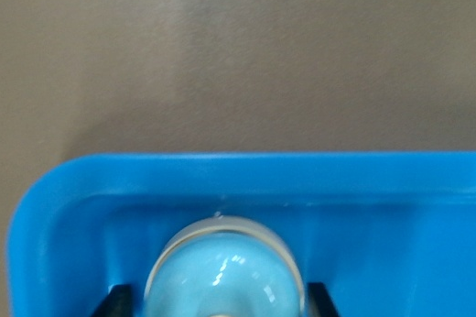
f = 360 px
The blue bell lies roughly 5 cm from the fingertips.
